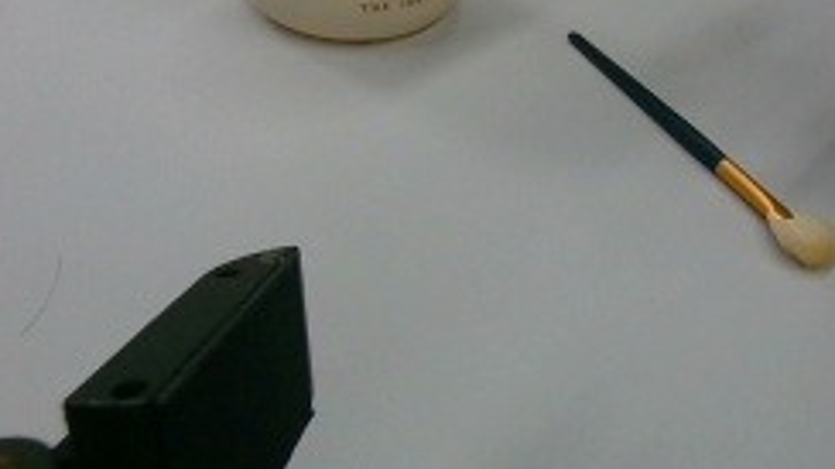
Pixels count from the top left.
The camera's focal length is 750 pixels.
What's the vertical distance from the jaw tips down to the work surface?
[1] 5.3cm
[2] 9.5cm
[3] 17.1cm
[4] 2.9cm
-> 2
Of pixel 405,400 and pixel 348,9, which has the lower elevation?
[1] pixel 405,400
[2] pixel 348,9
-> 1
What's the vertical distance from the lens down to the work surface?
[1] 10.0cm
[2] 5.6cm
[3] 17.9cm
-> 3
